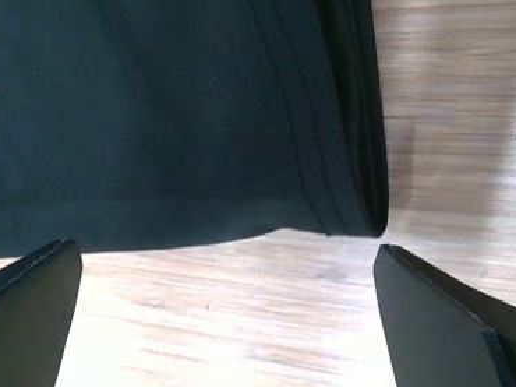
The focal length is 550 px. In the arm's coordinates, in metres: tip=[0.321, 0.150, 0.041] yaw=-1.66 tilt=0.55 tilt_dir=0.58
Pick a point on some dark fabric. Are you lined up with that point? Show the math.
Dark fabric: at (109, 52)
Where the gripper would land: (249, 218)
Error right in the picture ≈ -0.045 m
Error up in the picture ≈ 0.046 m
Picture right, in the arm's axes = (cos(yaw), sin(yaw)) = (cos(-1.66), sin(-1.66)) = (-0.089, -0.996)
Picture up, in the arm's axes = (-sin(yaw), cos(yaw)) = (0.996, -0.089)
Move = error right * picture right + error up * picture up = -0.045 * (-0.089, -0.996) + 0.046 * (0.996, -0.089) = (0.050, 0.041) m
Target = tip + move = (0.321, 0.150) + (0.050, 0.041) = (0.371, 0.191) m
Distance to move = sqrt(0.050^2 + 0.041^2) = 0.065 m
Lined up (within 0.02 m)? 0.065 >= 0.02, so no
